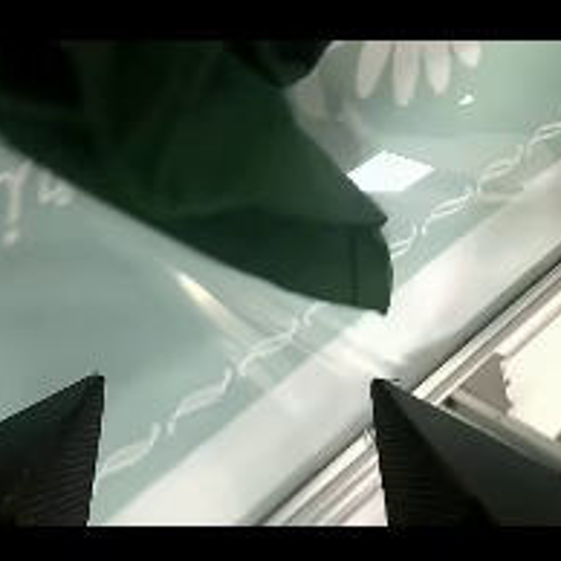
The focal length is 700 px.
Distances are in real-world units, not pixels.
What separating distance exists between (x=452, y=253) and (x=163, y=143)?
0.554ft

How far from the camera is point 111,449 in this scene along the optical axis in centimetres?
26.2

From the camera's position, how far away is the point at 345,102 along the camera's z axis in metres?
0.275

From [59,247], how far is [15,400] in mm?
56

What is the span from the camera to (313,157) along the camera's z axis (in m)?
0.275

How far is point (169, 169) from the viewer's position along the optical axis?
0.783 feet

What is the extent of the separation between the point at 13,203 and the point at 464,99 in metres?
0.200

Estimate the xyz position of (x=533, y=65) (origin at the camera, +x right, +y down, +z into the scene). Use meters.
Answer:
(0.118, -0.100, 0.332)

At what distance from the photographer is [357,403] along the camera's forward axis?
0.339 metres

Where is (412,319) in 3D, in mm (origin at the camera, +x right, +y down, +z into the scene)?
(64, 19, 344)

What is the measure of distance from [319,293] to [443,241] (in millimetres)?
76

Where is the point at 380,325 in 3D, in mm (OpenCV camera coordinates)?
(47, 21, 331)

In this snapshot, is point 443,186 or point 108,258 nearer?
point 108,258

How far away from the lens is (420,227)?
325mm

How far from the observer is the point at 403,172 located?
306 millimetres

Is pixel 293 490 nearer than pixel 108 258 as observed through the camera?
No

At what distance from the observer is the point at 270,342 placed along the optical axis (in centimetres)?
29.2

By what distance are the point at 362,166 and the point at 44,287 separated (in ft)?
0.455

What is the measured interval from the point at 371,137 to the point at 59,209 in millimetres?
133

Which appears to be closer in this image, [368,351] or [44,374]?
[44,374]

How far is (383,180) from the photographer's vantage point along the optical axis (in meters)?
0.301
